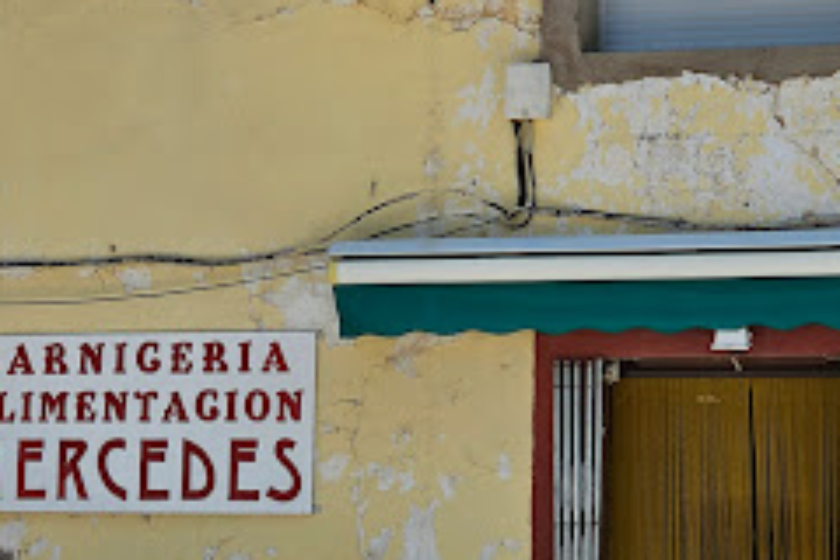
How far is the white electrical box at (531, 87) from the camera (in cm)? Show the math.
Opposite edges: (528, 60), (528, 122)
True size ≈ 26.6 cm
Size in the image = 122 - 60 = 62 px
Focal length ≈ 2690 px
Depth = focal length × true size / size in the image = 2690 × 26.6 / 62 = 1154.1 cm
